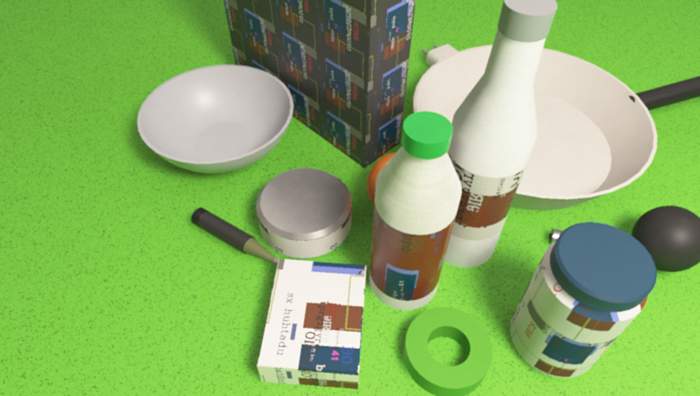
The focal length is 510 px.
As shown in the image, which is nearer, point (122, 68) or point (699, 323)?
point (699, 323)

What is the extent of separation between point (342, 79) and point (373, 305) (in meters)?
0.206

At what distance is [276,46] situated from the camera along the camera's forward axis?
52.7cm

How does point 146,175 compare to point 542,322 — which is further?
point 146,175

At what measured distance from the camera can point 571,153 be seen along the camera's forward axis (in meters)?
0.542

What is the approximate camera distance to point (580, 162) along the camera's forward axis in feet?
1.748

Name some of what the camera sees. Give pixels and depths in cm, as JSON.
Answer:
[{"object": "bowl", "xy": [216, 118], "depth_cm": 57.2}, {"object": "ball", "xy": [669, 237], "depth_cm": 41.4}, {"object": "bottle", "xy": [497, 131], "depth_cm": 34.0}, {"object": "box", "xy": [314, 325], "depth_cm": 38.0}]

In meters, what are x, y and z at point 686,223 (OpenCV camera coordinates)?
(0.271, 0.021, 0.414)

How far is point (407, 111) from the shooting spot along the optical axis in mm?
590

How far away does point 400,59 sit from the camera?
1.524 feet

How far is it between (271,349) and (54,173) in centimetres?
31.7

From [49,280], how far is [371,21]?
13.64 inches

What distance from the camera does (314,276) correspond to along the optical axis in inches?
16.05

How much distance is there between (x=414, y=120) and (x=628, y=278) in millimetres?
161

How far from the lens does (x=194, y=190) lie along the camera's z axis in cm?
50.7

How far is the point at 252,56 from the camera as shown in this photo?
0.575m

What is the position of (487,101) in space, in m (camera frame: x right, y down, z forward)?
(0.090, -0.063, 0.335)

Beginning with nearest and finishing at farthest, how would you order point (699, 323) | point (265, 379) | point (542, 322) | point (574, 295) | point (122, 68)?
point (574, 295) → point (542, 322) → point (265, 379) → point (699, 323) → point (122, 68)
